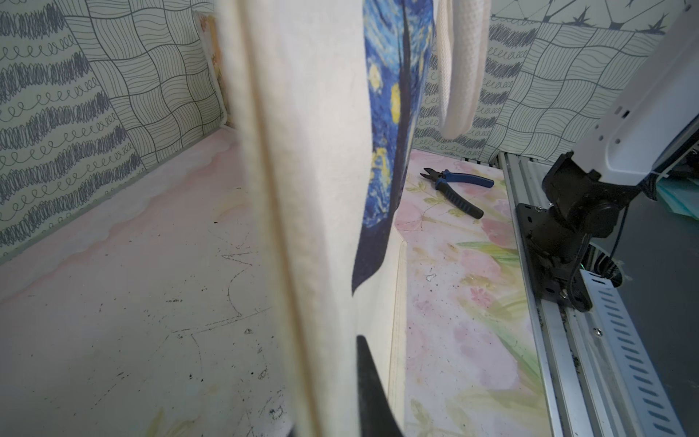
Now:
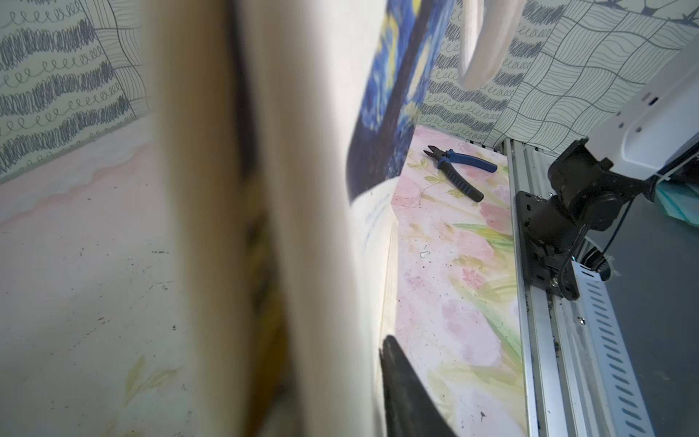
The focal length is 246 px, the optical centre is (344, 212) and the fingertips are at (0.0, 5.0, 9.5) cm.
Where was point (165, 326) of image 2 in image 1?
[182, 376]
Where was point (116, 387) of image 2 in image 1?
out of view
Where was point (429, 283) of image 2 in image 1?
[438, 307]
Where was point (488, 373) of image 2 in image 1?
[507, 397]
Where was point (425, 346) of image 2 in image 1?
[440, 374]
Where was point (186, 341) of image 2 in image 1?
[203, 390]
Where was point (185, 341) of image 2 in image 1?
[202, 389]
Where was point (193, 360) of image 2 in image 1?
[212, 411]
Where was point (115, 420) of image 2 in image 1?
out of view
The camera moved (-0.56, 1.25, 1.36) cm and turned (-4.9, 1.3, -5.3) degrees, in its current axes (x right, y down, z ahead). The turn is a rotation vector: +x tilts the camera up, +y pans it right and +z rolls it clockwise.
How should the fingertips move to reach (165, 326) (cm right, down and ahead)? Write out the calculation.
Same point in image 1: (182, 376)
Lens distortion: small
With the camera's turn undone = (182, 376) rotated by (4.9, -1.3, 5.3) degrees = (169, 334)
Parallax in y = 334 − 326 = 8 px, too small to triangulate
Estimated depth ≈ 25.8 cm
Right of the camera ≈ -18.8 cm
Down from the camera ≈ 11.3 cm
Offset = (right, down, depth) − fingertips = (-18.8, 11.3, 25.8) − (0.0, 5.0, 9.5) = (-18.8, 6.3, 16.3) cm
Between the fingers? no
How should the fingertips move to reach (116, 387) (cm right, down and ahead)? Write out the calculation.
Same point in image 1: out of view, so can't triangulate
Estimated depth ≈ 22.2 cm
Right of the camera ≈ -20.6 cm
Down from the camera ≈ 14.9 cm
Offset = (right, down, depth) − fingertips = (-20.6, 14.9, 22.2) − (0.0, 5.0, 9.5) = (-20.6, 9.9, 12.7) cm
Between the fingers? no
